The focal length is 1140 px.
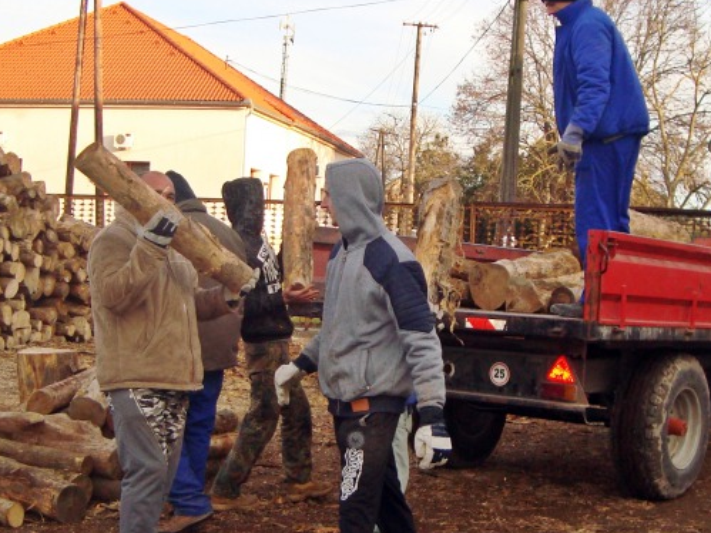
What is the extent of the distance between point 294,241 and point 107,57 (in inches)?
1332

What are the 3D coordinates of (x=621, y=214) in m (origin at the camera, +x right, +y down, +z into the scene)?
(1.63, -0.32, 7.13)

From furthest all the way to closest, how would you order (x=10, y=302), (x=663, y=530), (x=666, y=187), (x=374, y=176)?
(x=666, y=187) → (x=10, y=302) → (x=663, y=530) → (x=374, y=176)

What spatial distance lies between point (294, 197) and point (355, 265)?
279cm

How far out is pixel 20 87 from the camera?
37515 mm

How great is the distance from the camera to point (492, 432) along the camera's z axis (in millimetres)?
8181

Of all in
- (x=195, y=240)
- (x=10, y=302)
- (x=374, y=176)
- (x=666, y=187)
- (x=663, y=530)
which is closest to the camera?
(x=374, y=176)

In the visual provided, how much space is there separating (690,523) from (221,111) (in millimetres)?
30639

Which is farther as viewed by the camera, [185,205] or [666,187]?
[666,187]

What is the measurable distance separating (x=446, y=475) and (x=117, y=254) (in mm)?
3722

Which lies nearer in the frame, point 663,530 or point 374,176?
point 374,176

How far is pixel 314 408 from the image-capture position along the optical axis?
10695 millimetres

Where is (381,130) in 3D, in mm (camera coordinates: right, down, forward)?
(1288, -6921, 58895)

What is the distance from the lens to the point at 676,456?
7.33 metres

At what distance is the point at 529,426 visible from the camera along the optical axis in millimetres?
10367

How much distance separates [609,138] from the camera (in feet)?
22.7

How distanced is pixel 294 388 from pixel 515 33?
18.7m

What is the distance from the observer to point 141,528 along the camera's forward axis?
15.9 feet

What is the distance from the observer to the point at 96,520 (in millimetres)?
6202

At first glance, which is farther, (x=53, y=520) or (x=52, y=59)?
(x=52, y=59)

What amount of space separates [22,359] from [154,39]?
3313cm

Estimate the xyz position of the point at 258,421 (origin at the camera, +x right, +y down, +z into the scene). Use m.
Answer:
(-0.55, 0.89, 6.50)

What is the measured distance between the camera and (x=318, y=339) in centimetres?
462
